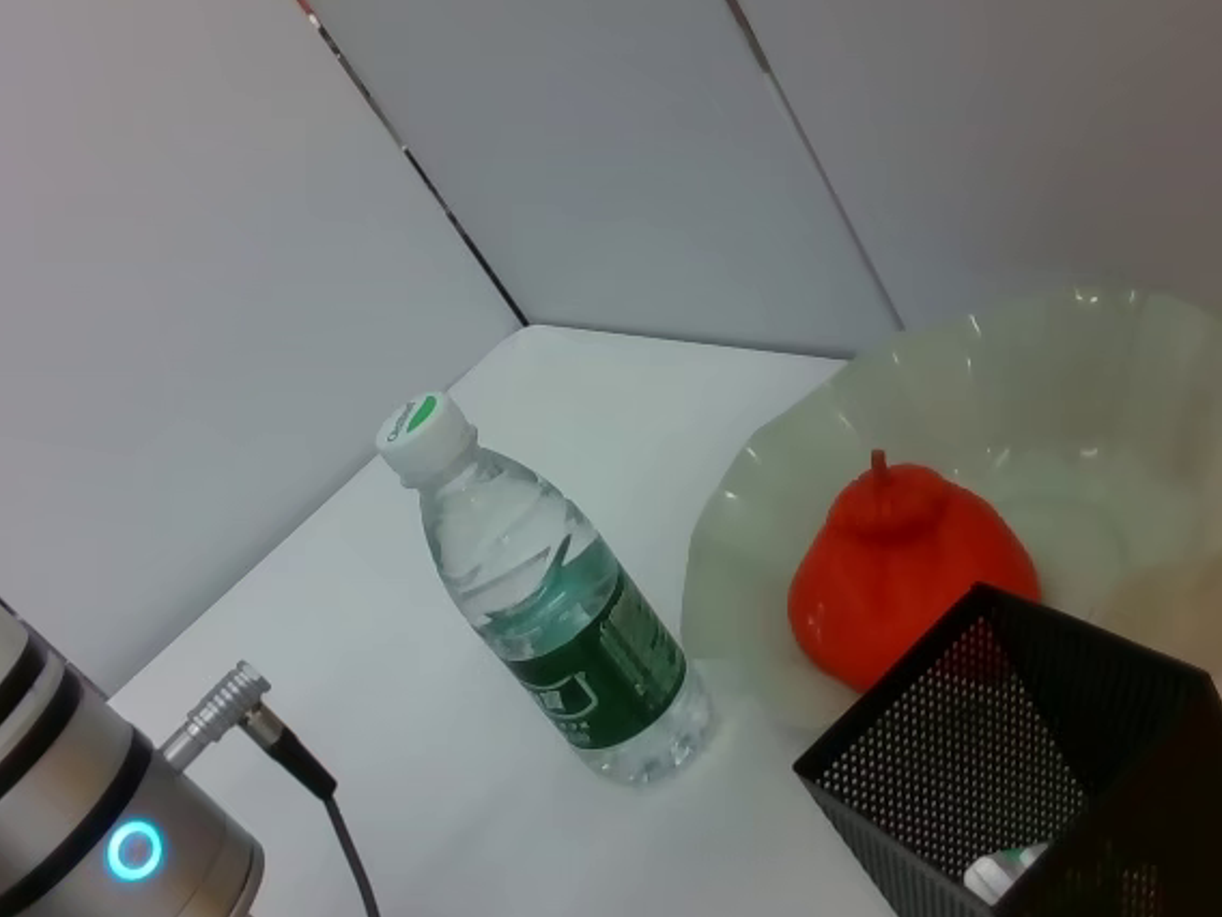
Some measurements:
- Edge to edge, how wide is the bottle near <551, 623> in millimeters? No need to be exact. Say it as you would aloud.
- fifty-nine millimetres
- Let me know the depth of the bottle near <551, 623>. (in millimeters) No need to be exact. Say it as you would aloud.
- four hundred seventy-five millimetres
